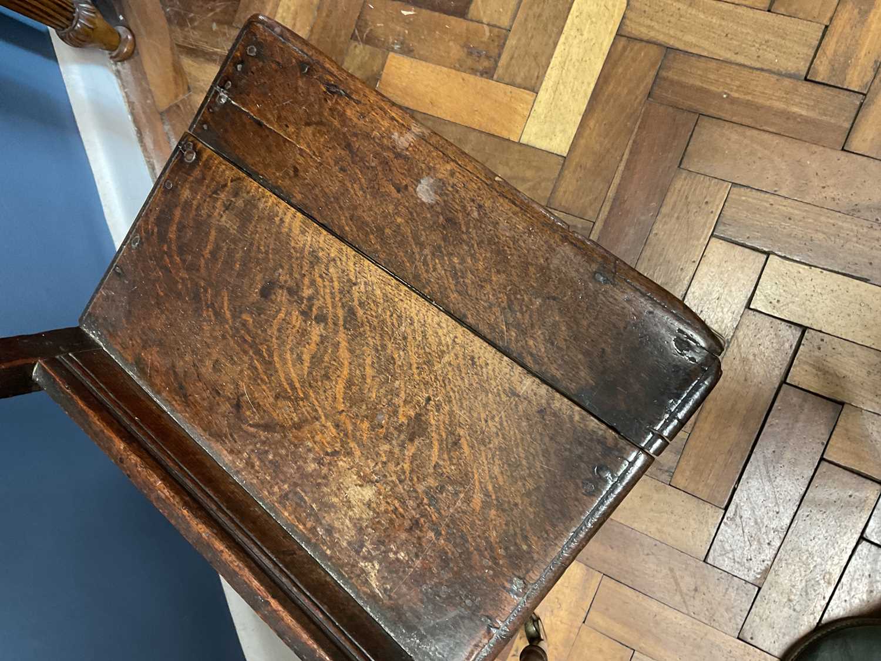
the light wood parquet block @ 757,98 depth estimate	1.031 meters.
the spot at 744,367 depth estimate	1.024 meters.
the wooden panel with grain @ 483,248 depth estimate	0.698 meters.
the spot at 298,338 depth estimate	0.746 meters.
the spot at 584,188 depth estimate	1.083 meters.
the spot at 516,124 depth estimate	1.111 meters.
